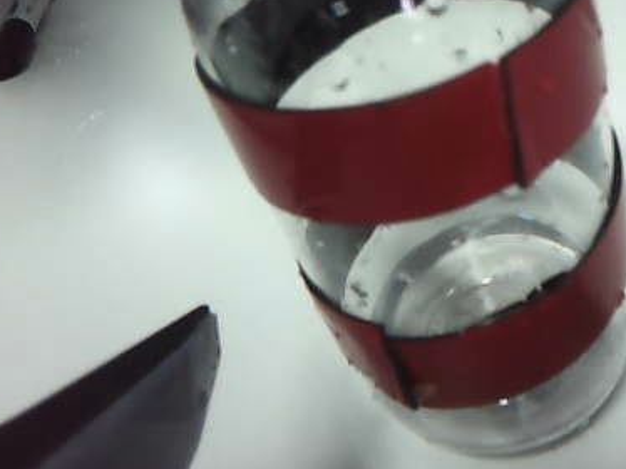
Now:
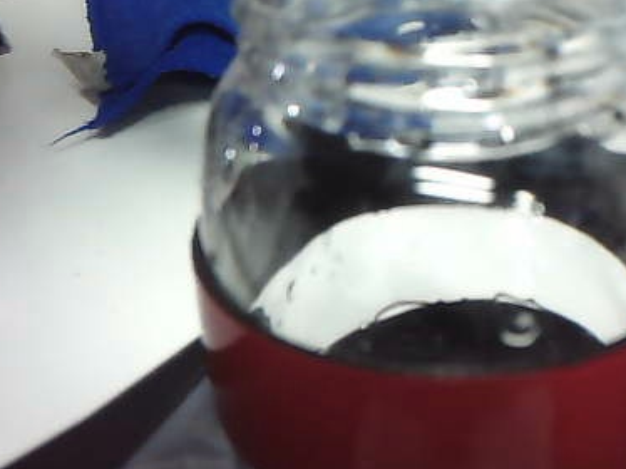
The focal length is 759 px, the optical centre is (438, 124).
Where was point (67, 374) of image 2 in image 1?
[155, 118]
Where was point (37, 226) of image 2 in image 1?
[129, 38]
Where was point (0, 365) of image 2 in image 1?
[114, 120]
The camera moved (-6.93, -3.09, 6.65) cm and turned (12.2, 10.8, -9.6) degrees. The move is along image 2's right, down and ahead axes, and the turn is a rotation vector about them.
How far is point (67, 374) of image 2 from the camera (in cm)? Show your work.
Same point in image 1: (155, 118)
Lens distortion: small
Corrected for the turn = (155, 118) rotated by (-12.2, -10.8, 9.6) degrees = (-37, 223)
Disparity in y = 223 − 374 = -151 px
Pixels from centre = 223 − 124 = 99 px
Depth = (focal length × move down − pixels from centre × move ahead) ÷ disparity = (759 × (-3.09) − 99 × 6.65) ÷ (-151) = (-2345.31 − 658.35) ÷ (-151) = -3003.66 ÷ (-151) = 19.9 cm
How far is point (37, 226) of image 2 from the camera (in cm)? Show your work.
Same point in image 1: (129, 38)
Lens distortion: small
Corrected for the turn = (129, 38) rotated by (-12.2, -10.8, 9.6) degrees = (-42, 132)
Disparity in y = 132 − 226 = -94 px
Pixels from centre = 132 − 124 = 8 px
Depth = (focal length × move down − pixels from centre × move ahead) ÷ disparity = (759 × (-3.09) − 8 × 6.65) ÷ (-94) = (-2345.31 − 53.2) ÷ (-94) = -2398.51 ÷ (-94) = 25.5 cm
